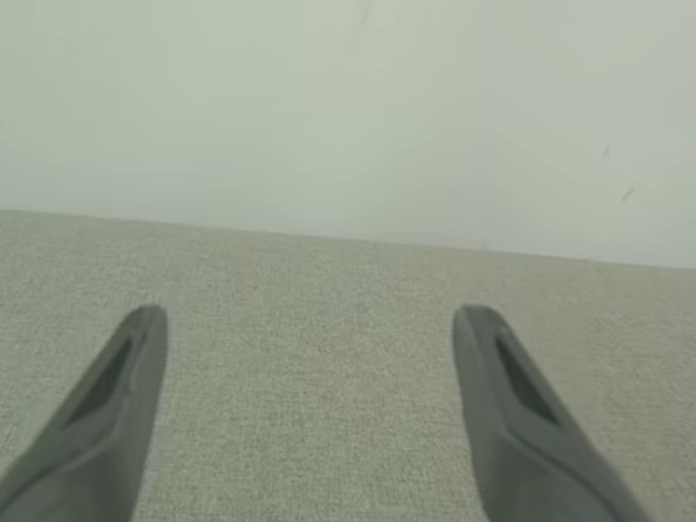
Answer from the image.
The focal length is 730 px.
<question>Quick one: depth of the point at [454, 0]?</question>
<answer>Approximately 0.565 meters.</answer>
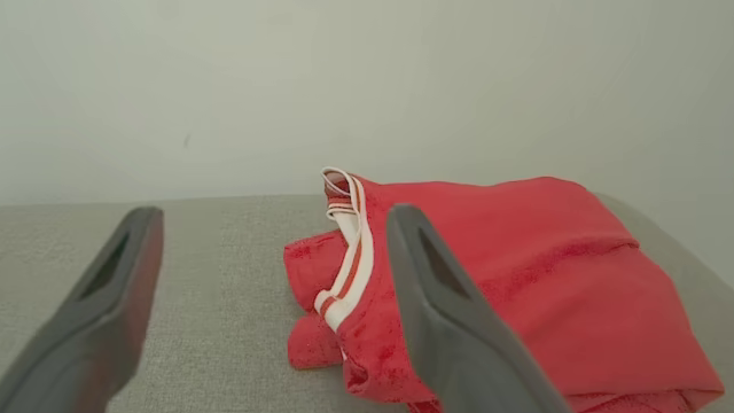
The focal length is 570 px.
<question>Quick one: depth of the point at [563, 184]?</question>
<answer>Approximately 0.385 meters.</answer>
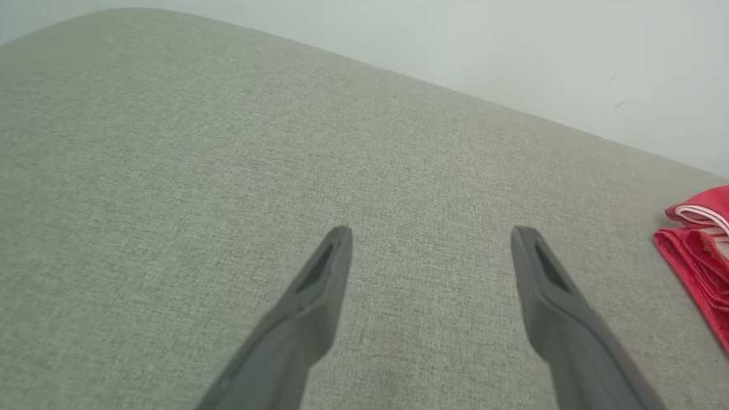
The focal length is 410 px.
<question>Quick one: depth of the point at [258, 278]?</question>
<answer>Approximately 0.188 meters.</answer>
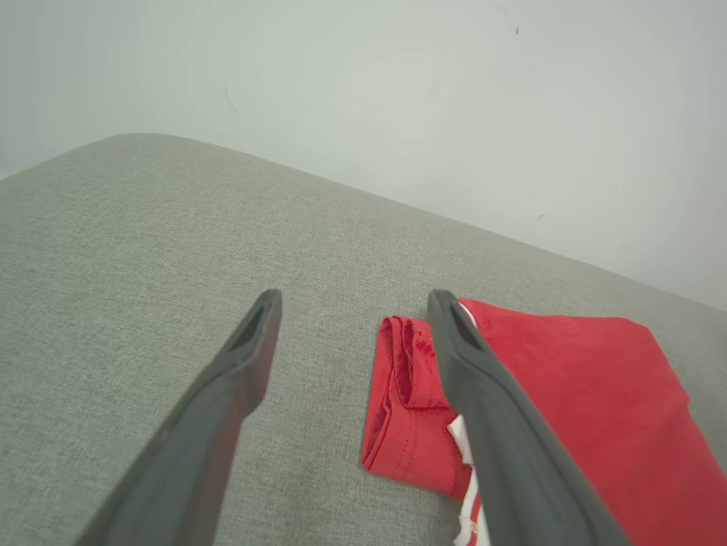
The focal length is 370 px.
<question>Quick one: depth of the garment at pixel [586, 387]?</question>
<answer>Approximately 0.228 meters.</answer>
